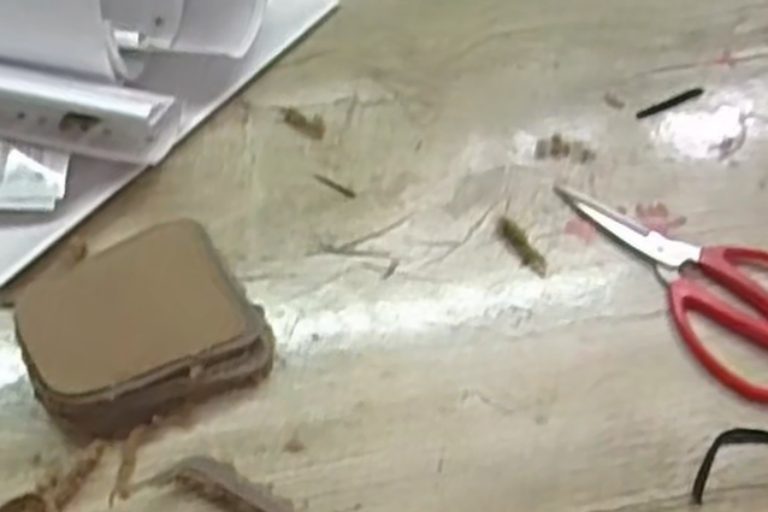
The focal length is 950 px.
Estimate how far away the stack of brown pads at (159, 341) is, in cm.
54.4
